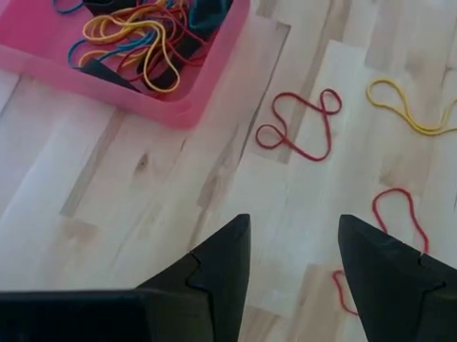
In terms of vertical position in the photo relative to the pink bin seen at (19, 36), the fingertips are further down.
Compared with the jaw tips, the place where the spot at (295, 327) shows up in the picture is lower.
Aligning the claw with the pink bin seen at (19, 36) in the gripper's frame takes 26.7 centimeters to the left and 8.2 centimeters up.
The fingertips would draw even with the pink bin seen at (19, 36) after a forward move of 24.6 centimeters.
